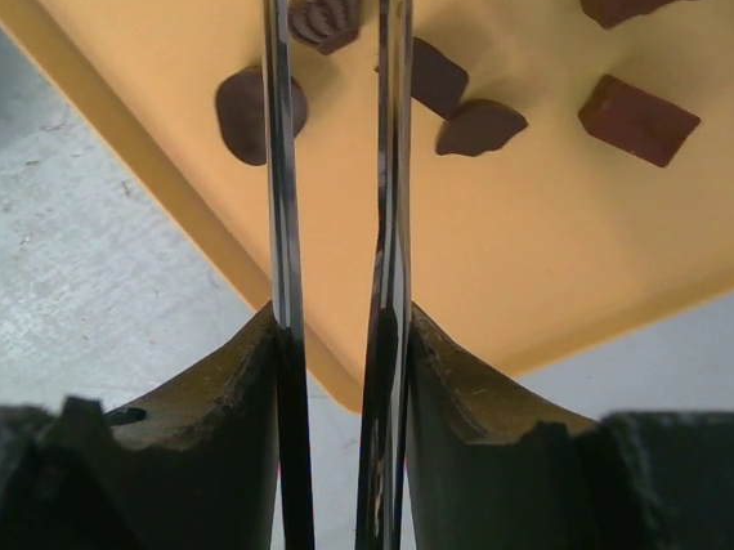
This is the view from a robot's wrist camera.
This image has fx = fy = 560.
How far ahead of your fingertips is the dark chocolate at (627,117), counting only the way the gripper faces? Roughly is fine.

Roughly 8 cm ahead of the tips.

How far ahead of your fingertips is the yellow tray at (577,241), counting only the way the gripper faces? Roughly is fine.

Roughly 7 cm ahead of the tips.

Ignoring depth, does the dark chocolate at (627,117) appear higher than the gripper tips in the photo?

Yes.

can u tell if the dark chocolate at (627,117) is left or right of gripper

Confirmed: right.

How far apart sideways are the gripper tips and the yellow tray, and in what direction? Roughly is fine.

10 cm to the right, approximately.

